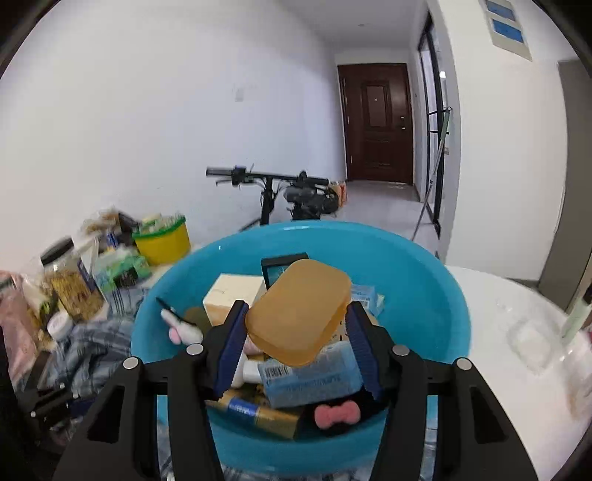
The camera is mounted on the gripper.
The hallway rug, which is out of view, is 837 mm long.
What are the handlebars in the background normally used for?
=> They are used for steering a bike.
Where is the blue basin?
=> The blue basin is on the white table.
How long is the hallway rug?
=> 837 mm
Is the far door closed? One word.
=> Yes
Which has the larger depth value, the basin at (426, 296) or the amber soap-shaped case at (298, 313)?
=> The basin
